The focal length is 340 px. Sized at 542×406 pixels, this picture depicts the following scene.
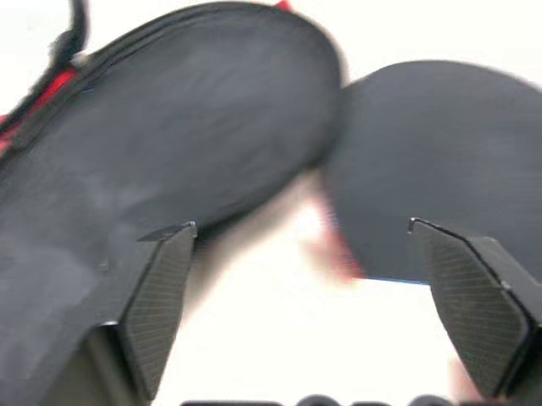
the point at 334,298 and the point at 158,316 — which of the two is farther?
the point at 334,298

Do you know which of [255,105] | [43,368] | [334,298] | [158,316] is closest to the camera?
[43,368]

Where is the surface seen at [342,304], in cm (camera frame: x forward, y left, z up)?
(16.2, -3.7, -4.9)

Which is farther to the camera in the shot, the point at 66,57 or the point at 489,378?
the point at 66,57

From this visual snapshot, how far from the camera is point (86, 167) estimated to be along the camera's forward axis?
20.4cm

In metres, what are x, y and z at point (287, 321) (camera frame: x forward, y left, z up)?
(0.159, -0.010, -0.057)

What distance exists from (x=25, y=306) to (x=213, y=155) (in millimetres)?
126

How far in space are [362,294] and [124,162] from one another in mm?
157

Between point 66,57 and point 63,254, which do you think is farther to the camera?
point 66,57

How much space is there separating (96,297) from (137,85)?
20.7 centimetres

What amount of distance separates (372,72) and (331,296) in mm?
160

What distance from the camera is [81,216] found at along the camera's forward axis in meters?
0.188

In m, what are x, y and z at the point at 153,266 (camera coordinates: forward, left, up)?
(0.072, 0.024, -0.014)

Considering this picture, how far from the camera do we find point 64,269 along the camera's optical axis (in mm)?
174

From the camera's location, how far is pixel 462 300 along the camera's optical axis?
3.07 inches

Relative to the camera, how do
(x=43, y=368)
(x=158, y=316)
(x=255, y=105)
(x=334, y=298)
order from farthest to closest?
(x=255, y=105) → (x=334, y=298) → (x=158, y=316) → (x=43, y=368)

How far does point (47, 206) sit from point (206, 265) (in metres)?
0.102

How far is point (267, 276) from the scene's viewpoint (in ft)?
0.559

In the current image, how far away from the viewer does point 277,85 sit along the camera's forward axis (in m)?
0.230

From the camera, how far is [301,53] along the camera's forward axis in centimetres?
24.3

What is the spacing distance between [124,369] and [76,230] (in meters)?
0.145

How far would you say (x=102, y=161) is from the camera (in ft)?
0.675

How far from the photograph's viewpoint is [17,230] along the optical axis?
18.5cm
